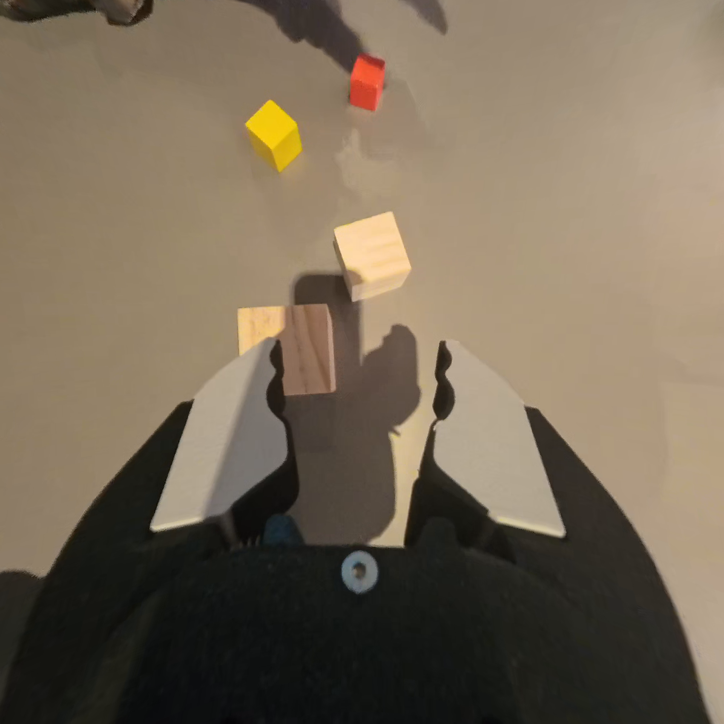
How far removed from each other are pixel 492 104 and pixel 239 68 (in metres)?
0.196

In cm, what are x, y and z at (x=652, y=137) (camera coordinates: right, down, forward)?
(22.9, -17.7, 24.0)

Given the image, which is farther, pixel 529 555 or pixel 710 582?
pixel 710 582

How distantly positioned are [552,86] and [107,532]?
367mm

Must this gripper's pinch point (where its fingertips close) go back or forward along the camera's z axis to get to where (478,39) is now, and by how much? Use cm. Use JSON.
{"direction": "forward", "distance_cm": 9.6}

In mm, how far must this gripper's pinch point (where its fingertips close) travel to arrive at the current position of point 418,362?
91

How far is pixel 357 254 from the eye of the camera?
7.37 inches

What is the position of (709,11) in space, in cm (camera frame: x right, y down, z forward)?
(28.3, -28.5, 24.7)

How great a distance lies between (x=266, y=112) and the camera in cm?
20.4

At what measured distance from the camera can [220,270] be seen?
222 millimetres

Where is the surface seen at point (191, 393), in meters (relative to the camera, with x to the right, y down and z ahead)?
(-0.121, 0.022, 0.216)

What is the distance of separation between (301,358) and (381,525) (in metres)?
0.135

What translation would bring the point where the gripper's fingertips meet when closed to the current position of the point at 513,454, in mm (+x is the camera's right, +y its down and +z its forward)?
(37, 32, -69)

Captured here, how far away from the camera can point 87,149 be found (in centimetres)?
22.3

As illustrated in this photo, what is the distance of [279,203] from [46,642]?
0.795 ft

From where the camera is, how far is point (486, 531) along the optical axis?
0.062 metres

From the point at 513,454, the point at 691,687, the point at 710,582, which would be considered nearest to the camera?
the point at 691,687

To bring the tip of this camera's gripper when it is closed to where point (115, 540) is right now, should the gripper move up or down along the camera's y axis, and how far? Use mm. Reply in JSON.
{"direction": "down", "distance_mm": 42}

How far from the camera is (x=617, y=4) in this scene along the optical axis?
24.5cm

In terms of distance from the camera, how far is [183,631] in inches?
1.67

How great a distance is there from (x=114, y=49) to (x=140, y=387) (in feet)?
0.834

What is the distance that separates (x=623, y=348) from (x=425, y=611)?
0.879 ft

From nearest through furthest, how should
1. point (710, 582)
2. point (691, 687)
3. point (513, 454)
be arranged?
point (691, 687), point (513, 454), point (710, 582)

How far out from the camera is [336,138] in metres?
0.231

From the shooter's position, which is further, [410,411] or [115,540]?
[410,411]

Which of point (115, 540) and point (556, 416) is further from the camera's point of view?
point (556, 416)

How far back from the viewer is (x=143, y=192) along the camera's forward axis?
0.223 metres
